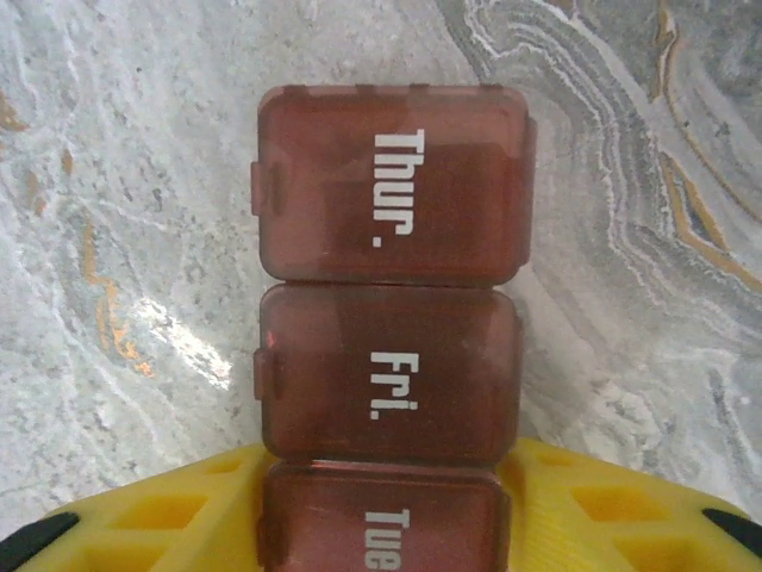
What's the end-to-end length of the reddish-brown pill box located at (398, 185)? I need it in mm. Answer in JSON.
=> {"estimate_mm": 42}
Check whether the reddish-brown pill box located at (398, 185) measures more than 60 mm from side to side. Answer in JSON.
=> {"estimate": false}
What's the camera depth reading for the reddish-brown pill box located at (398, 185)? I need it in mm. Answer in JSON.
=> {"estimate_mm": 69}
